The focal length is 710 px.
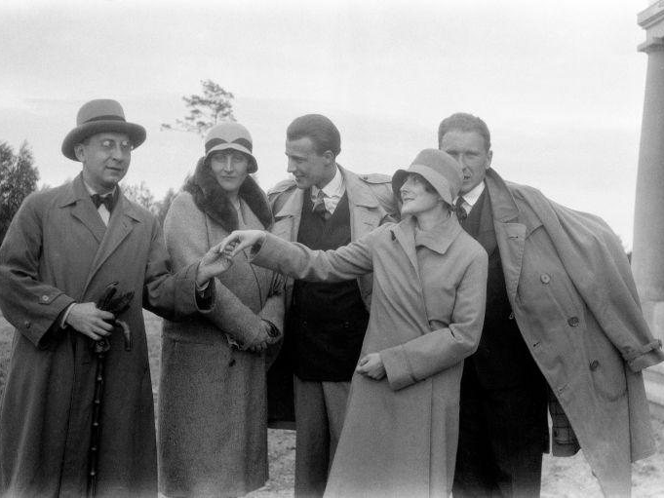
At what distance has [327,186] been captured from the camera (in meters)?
3.69

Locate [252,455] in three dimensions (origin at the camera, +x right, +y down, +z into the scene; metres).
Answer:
(-0.39, 1.00, 3.45)

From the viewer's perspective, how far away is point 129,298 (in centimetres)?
303

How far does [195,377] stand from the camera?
3.37 metres

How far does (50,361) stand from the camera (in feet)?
9.58

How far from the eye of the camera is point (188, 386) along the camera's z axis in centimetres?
337

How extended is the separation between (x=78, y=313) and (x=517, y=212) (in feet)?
6.68

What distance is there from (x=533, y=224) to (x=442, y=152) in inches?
25.9

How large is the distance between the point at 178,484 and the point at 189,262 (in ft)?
3.42

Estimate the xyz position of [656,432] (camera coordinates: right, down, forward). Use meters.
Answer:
(2.97, 1.68, 6.52)

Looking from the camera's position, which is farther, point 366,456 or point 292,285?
point 292,285

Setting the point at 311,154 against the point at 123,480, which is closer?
the point at 123,480

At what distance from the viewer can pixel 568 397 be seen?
3.30m

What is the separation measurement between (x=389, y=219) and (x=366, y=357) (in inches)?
35.5

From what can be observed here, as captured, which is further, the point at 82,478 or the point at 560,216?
the point at 560,216

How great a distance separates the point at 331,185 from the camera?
369cm

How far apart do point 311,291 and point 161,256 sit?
0.75 m

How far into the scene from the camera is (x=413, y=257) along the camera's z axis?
305cm

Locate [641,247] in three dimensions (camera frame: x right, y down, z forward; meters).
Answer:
(3.97, -0.03, 9.16)

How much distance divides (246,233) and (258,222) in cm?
44

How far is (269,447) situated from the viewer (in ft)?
18.9
